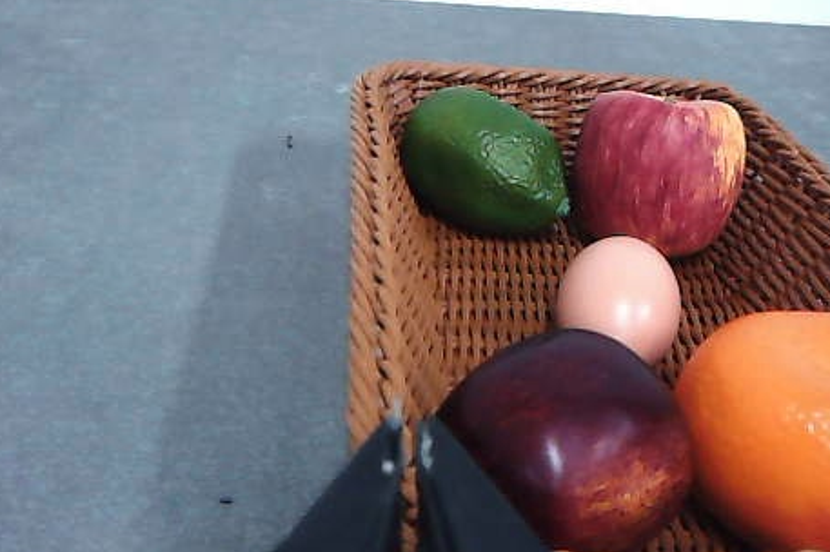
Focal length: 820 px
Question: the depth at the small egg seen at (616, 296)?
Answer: 28.4 centimeters.

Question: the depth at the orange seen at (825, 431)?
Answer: 21.0 centimeters.

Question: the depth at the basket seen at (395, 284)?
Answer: 25.8 centimeters.

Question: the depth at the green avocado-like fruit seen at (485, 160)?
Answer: 34.9 centimeters.

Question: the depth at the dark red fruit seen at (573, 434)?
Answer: 19.9 centimeters.

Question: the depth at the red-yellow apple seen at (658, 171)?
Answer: 33.4 centimeters.

